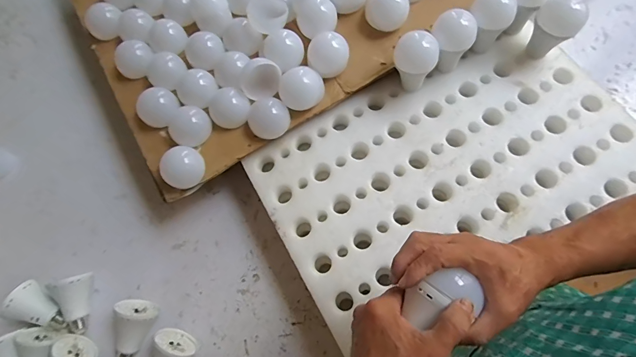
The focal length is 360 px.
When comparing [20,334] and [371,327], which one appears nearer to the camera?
[371,327]

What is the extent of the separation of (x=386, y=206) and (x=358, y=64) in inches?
9.78

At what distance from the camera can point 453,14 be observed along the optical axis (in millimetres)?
537

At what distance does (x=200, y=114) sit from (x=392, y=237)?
13.96 inches

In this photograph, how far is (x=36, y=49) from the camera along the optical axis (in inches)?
32.08

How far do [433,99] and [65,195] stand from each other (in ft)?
2.31

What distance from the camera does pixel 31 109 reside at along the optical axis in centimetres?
75.0

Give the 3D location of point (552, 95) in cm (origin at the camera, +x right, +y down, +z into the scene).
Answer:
(37.7, -13.4, 57.2)

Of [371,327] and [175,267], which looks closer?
[371,327]

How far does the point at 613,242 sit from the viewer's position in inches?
12.85

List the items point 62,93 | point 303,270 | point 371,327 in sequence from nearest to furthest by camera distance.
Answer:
1. point 371,327
2. point 303,270
3. point 62,93

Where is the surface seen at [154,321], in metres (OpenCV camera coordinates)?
(-0.264, 0.230, 0.573)

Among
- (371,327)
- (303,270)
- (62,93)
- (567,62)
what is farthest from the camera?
(62,93)

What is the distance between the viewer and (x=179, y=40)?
2.072 ft

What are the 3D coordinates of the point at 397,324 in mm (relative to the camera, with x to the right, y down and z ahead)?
(66, 122, 297)

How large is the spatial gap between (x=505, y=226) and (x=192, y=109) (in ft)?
1.65

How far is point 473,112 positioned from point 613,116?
8.15 inches

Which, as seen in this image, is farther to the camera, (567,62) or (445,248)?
(567,62)

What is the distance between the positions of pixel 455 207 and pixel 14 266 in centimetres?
76.6

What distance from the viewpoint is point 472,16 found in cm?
53.0

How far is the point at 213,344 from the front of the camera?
0.57m

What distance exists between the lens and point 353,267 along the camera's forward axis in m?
0.52

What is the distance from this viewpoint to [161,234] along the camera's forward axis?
642mm
